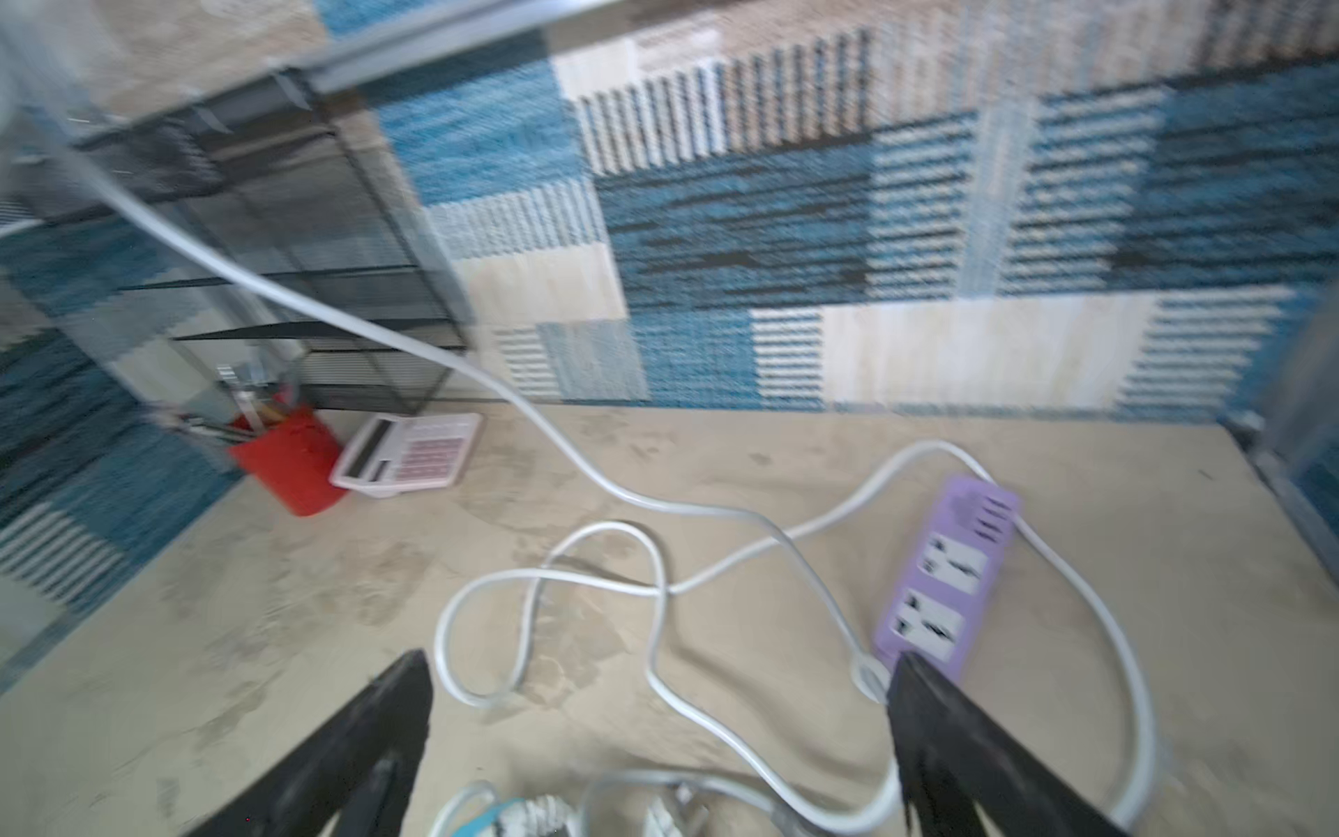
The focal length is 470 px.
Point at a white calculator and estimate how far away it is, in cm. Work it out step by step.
Position in the image: (402, 455)
Endpoints: (341, 455), (468, 455)
Size in the image = 468 - 341 = 127 px
Actual size ≈ 15.8 cm
Distance from the camera = focal length * actual size / size in the image = 470 * 15.8 / 127 = 58.5 cm
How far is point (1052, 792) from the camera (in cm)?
6.3
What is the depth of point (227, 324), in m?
0.73
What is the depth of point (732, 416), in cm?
53.6
